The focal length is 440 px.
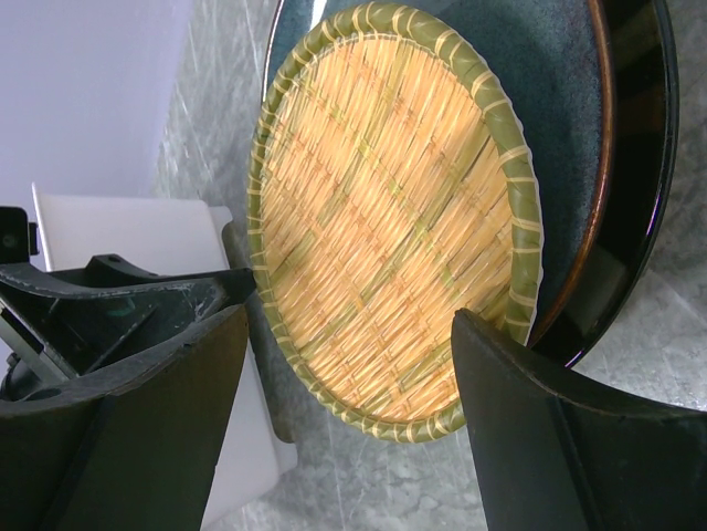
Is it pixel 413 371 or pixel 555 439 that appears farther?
pixel 413 371

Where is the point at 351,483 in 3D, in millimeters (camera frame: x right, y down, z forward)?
(-8, 176, 346)

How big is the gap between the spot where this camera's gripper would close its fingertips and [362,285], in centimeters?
5.1

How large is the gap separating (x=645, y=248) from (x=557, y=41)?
0.061 metres

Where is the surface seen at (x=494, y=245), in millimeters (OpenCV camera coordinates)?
(42, -6, 139)

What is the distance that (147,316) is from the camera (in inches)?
8.78

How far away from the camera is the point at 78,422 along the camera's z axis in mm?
64

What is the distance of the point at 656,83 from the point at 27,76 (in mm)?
638

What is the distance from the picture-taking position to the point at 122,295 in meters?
0.222

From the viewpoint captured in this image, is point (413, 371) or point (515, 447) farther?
point (413, 371)

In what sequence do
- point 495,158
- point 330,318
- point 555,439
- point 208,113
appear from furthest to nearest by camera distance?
point 208,113
point 330,318
point 495,158
point 555,439

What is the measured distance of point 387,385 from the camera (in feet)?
0.623

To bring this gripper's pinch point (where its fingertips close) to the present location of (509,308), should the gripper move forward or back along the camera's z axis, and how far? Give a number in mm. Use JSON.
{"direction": "back", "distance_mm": 21}

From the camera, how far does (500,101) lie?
0.400 ft

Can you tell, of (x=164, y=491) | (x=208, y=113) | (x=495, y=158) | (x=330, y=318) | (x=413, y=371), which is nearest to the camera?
(x=164, y=491)

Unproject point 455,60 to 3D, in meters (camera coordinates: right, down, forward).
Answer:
(0.028, -0.061, 0.130)

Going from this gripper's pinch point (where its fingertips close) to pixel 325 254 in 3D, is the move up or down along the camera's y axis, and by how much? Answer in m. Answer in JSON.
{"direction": "up", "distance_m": 0.023}

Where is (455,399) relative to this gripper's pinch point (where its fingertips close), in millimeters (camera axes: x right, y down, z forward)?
(40, 31, 9)

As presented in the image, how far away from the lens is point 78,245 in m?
0.356

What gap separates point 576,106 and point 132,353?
0.229m

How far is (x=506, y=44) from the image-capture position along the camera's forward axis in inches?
5.20

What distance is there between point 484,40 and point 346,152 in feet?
0.246

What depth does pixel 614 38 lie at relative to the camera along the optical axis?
11.4 centimetres

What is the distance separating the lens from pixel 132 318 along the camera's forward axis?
0.224 m

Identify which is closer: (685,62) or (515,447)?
(515,447)

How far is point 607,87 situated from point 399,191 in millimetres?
81

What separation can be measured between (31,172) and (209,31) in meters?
0.414
